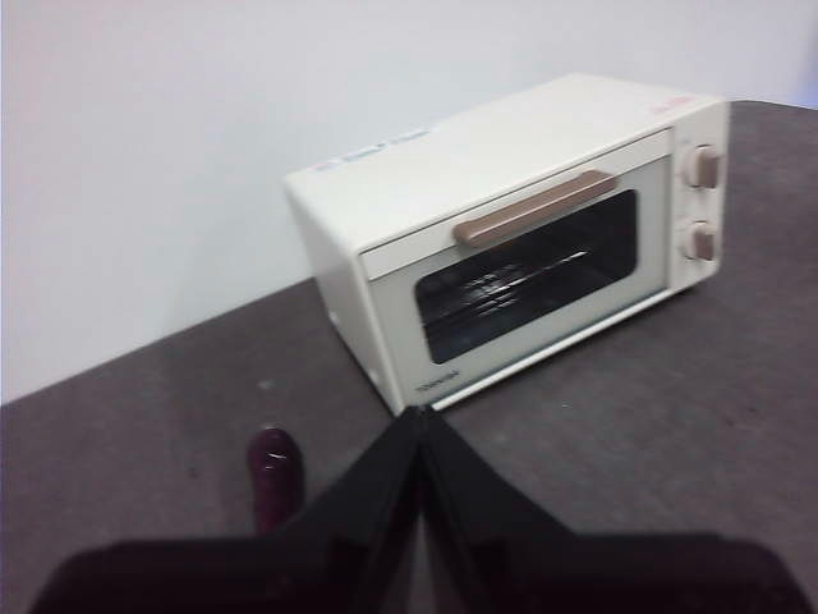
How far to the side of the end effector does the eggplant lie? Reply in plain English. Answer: Something like 12.2cm to the left.
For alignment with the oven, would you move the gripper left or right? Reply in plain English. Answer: Right.
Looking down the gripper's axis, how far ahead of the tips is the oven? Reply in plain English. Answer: About 31.5cm along the axis.
